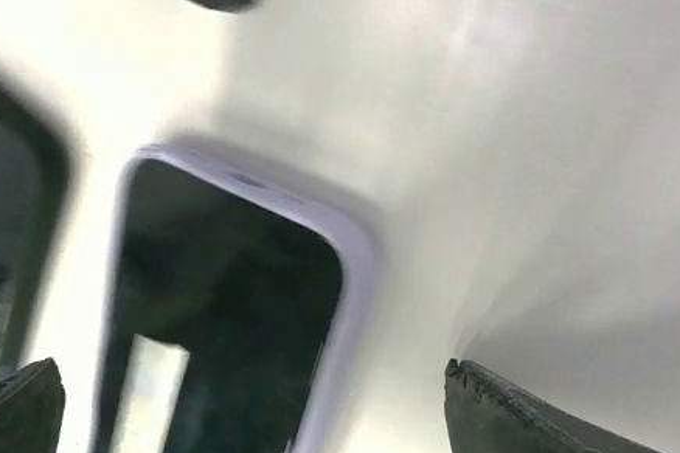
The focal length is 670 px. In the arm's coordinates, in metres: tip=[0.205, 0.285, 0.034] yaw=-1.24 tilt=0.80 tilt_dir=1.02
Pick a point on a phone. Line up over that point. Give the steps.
Phone: at (246, 261)
Spot straight below the gripper: (295, 347)
Error right in the image ≈ -0.014 m
Error up in the image ≈ 0.020 m
Image right, in the arm's axes = (cos(yaw), sin(yaw)) = (cos(-1.24), sin(-1.24)) = (0.325, -0.946)
Image up, in the arm's axes = (-sin(yaw), cos(yaw)) = (0.946, 0.325)
Move = error right × image right + error up × image up = -0.014 × (0.325, -0.946) + 0.020 × (0.946, 0.325) = (0.014, 0.020) m
Goal = tip + move = (0.205, 0.285) + (0.014, 0.020) = (0.219, 0.305) m
Distance to move = √(0.014² + 0.020²) = 0.024 m
Lined up before the move (within 0.02 m)? 0.024 ≥ 0.02, so no
